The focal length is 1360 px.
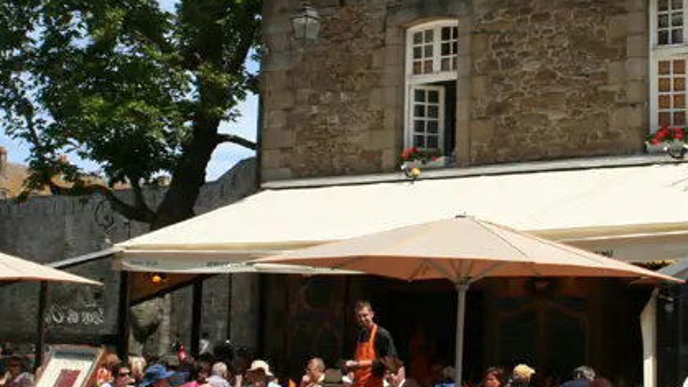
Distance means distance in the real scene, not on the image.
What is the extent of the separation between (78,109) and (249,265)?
6.47m

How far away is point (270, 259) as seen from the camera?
1134cm

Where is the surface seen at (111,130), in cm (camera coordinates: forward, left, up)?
(2000, 337, 91)

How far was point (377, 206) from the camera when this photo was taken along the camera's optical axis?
15.6 metres

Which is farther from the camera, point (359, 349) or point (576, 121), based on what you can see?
point (576, 121)

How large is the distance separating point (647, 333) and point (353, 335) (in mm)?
6922

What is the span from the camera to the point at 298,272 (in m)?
16.1

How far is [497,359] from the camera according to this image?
15.5 m

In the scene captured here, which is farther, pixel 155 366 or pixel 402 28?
pixel 402 28

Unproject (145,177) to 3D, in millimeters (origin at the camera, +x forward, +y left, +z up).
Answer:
(21079, 3025, 257)

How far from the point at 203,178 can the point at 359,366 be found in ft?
35.9

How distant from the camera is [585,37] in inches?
599

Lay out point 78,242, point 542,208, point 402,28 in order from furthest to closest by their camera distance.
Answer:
point 78,242 > point 402,28 > point 542,208

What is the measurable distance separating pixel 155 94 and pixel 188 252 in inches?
209

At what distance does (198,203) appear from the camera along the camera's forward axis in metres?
23.4

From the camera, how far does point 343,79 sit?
17417 millimetres

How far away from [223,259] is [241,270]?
30 centimetres

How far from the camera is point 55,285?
23.1 metres

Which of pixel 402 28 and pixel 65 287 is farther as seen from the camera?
pixel 65 287

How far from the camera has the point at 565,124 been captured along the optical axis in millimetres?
15275

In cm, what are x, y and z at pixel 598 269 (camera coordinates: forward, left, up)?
(989, -187, -56)

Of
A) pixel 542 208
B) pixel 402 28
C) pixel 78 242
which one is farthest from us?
pixel 78 242

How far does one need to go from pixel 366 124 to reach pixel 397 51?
3.29 feet
